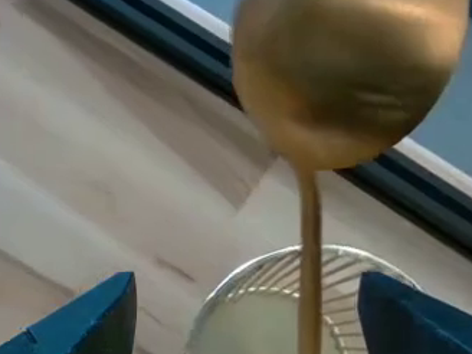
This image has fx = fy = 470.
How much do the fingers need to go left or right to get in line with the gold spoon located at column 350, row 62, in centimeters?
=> 1.6 centimeters to the right
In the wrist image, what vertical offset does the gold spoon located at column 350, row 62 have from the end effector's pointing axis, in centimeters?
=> 5.2 centimeters up
